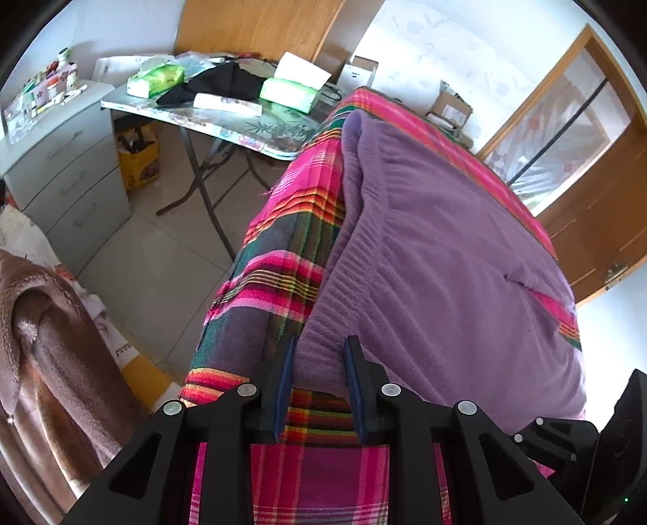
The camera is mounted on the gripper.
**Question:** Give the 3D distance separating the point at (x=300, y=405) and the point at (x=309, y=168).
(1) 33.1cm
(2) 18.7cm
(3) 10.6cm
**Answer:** (2)

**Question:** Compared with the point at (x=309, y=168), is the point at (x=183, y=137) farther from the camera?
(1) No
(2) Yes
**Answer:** (2)

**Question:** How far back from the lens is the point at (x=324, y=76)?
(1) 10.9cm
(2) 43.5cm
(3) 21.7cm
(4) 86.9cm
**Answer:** (2)

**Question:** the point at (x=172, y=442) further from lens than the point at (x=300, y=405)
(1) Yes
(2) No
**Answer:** (2)

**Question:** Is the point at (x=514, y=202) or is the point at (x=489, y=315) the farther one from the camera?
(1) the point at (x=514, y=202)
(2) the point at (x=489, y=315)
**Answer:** (1)

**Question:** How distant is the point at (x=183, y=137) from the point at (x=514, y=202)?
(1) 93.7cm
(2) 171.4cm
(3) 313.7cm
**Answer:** (1)

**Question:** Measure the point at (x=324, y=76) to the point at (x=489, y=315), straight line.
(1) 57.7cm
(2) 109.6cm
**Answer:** (1)

